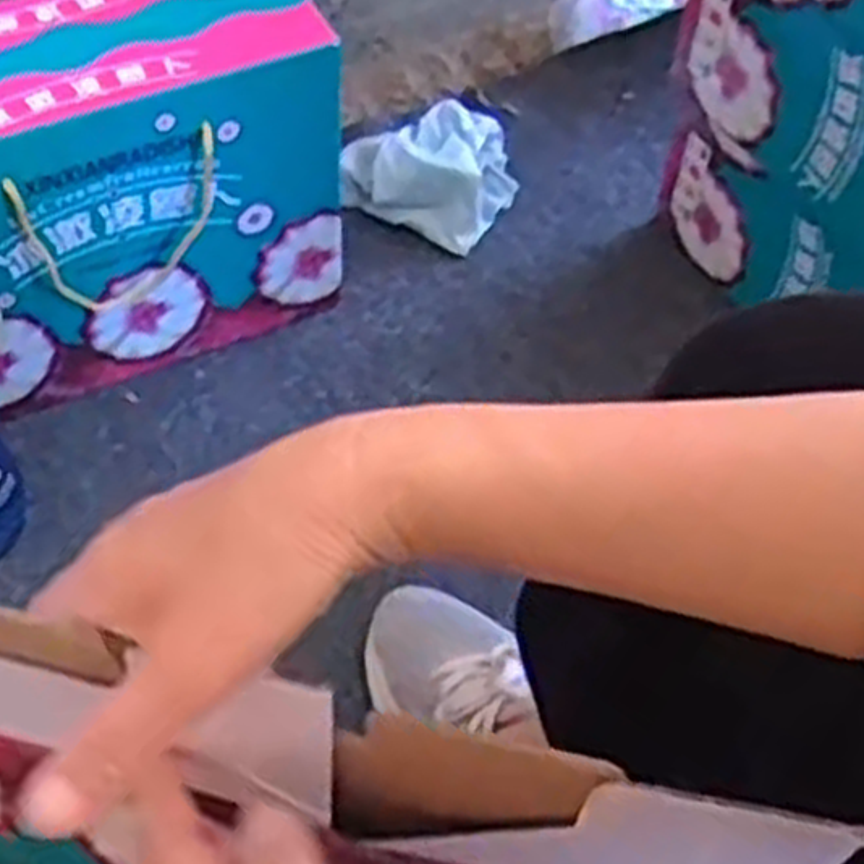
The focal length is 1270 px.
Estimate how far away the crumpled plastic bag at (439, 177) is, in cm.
111.2
